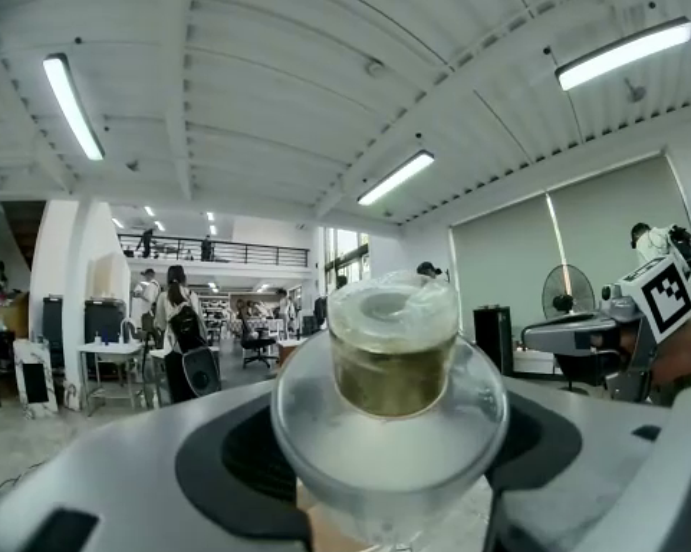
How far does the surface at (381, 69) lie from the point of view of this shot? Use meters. 1.29 m
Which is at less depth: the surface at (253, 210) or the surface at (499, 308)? The surface at (499, 308)
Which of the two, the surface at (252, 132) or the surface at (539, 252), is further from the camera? The surface at (539, 252)
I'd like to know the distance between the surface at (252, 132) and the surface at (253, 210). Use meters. 1.46 m
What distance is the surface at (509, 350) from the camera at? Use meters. 2.21 m
